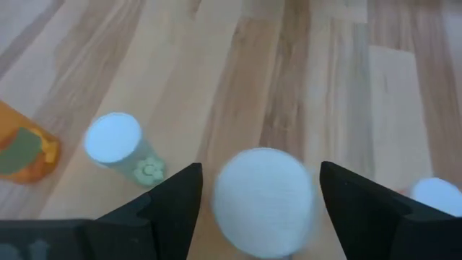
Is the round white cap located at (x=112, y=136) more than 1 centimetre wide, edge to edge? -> yes
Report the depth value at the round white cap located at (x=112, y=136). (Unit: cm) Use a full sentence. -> The estimated depth of the round white cap located at (x=112, y=136) from the camera is 11.1 centimetres.
